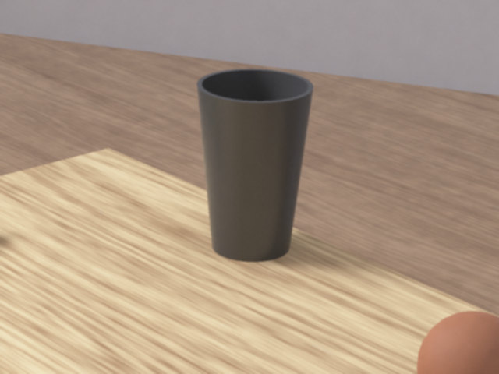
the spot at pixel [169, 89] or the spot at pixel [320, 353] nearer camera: the spot at pixel [320, 353]
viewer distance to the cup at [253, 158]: 88 cm
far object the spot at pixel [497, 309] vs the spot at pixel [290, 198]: the spot at pixel [497, 309]
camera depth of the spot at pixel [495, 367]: 70 cm
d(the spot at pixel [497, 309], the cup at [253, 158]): 214 cm
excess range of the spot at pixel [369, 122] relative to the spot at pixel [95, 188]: 303 cm
